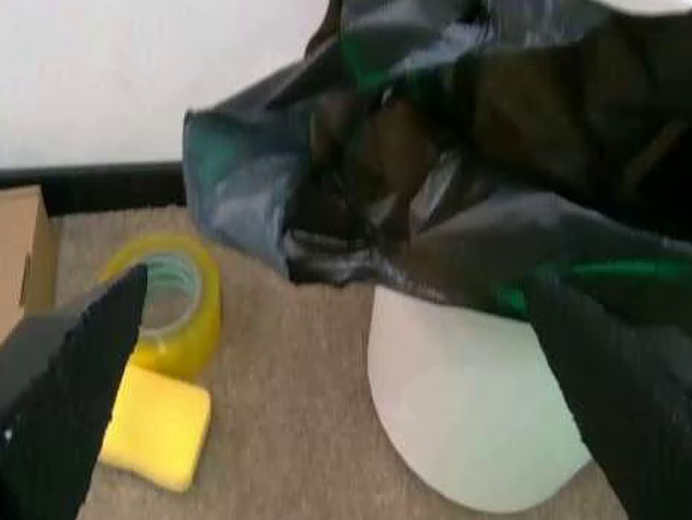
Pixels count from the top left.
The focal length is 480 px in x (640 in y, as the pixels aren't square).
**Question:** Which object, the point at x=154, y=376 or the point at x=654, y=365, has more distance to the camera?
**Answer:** the point at x=154, y=376

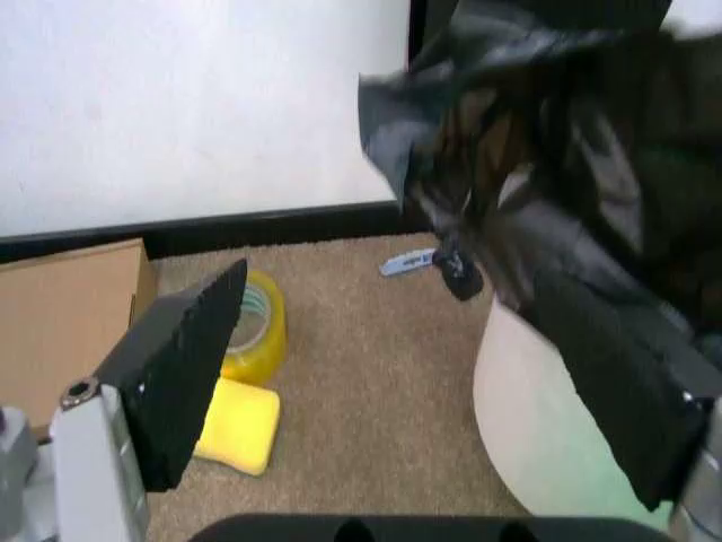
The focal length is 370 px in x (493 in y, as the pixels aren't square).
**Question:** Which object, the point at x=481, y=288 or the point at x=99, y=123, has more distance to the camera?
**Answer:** the point at x=481, y=288

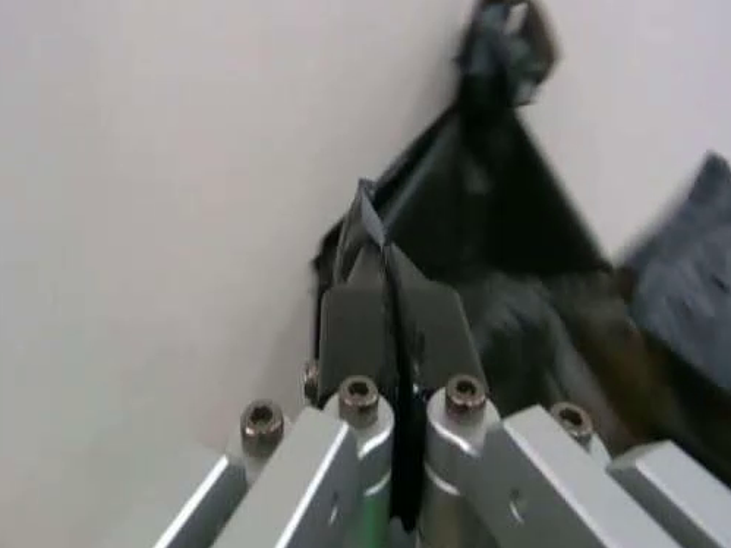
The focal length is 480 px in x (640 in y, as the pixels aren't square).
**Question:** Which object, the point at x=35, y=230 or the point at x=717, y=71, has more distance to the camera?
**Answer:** the point at x=717, y=71

